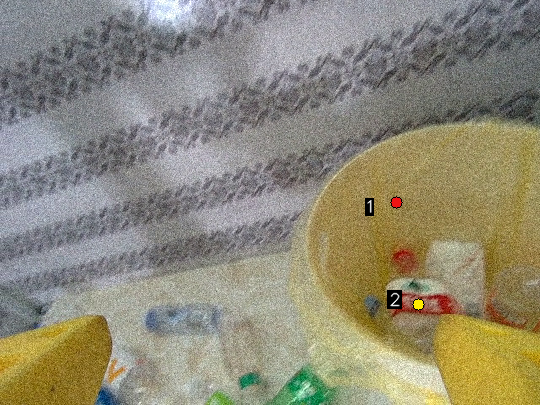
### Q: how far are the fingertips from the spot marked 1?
38.0 cm

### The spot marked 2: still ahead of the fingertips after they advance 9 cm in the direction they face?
yes

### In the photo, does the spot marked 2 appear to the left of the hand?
no

